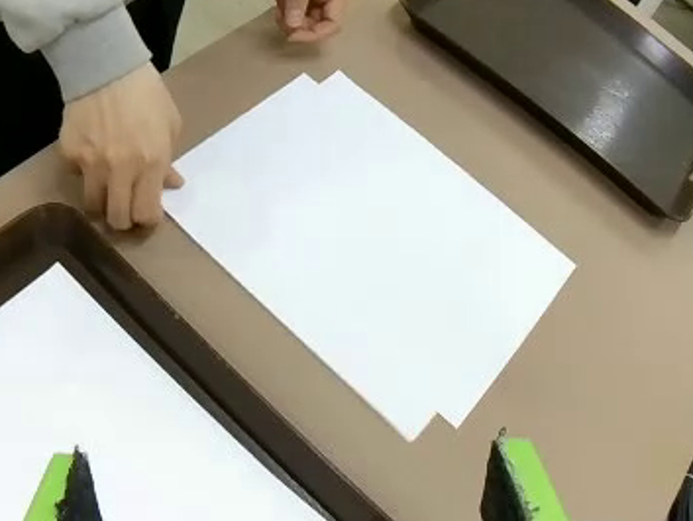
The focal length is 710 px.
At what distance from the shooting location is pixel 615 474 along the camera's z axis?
0.547 metres

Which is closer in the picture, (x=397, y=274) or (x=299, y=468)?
(x=299, y=468)

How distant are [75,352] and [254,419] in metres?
0.135

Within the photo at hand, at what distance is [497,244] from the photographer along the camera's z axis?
63.2 centimetres

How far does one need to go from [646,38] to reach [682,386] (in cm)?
48.2

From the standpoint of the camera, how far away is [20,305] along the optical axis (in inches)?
18.64

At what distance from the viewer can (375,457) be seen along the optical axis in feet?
1.635

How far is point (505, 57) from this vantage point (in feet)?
2.528

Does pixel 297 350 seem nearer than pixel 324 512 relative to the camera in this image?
No

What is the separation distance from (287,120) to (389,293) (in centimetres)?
18.9

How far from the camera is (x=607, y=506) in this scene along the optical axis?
53.0 centimetres

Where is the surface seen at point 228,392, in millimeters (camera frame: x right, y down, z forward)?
(-81, 92, 482)

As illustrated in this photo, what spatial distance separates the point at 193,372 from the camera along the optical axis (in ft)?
1.607

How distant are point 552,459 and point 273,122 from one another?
377mm

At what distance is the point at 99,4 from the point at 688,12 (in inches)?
118.87

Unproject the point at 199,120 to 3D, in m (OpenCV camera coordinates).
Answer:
(-0.129, -0.124, 0.610)

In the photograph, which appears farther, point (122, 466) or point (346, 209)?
point (346, 209)

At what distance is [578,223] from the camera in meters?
0.676

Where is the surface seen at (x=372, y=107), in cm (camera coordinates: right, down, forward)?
(2.6, -14.8, 67.6)

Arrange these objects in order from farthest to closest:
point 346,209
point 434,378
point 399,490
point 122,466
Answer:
1. point 346,209
2. point 434,378
3. point 399,490
4. point 122,466

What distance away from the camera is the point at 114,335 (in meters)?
0.483

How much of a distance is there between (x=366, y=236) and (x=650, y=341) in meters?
0.291

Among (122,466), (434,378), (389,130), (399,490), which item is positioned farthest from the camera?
(389,130)
